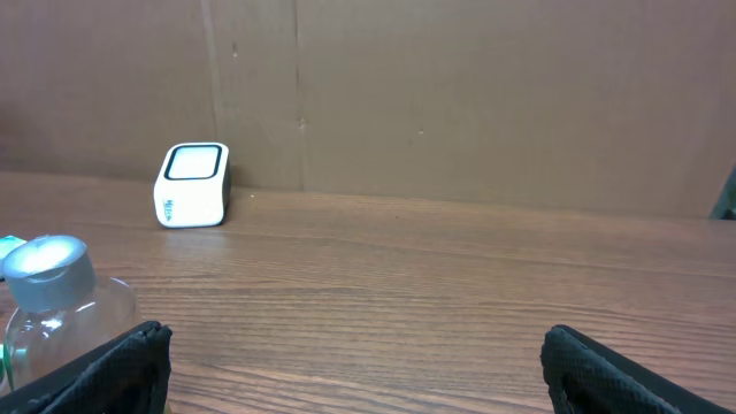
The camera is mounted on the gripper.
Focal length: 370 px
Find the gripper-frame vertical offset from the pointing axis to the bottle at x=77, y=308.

down by 48 mm

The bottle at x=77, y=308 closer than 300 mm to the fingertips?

yes

